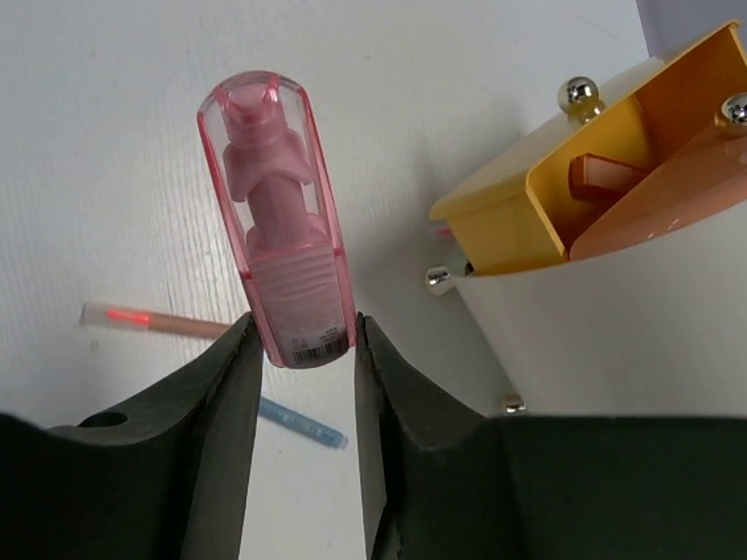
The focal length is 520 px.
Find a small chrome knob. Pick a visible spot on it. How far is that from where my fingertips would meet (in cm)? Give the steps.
Where the fingertips would meet: pixel (309, 327), depth: about 14.9 cm
Small chrome knob: pixel (579, 102), depth: about 30.6 cm
Ahead = object depth - fingertip depth = 30.6 - 14.9 = 15.7 cm
Right of the fingertips: about 15.4 cm
Down from the fingertips: about -11.6 cm
Distance = sqrt(ahead^2 + right^2 + down^2) = sqrt(15.7^2 + 15.4^2 + (-11.6)^2) = 24.9 cm
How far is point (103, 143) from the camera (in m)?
0.334
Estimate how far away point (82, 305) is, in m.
0.317
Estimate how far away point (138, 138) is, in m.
0.343
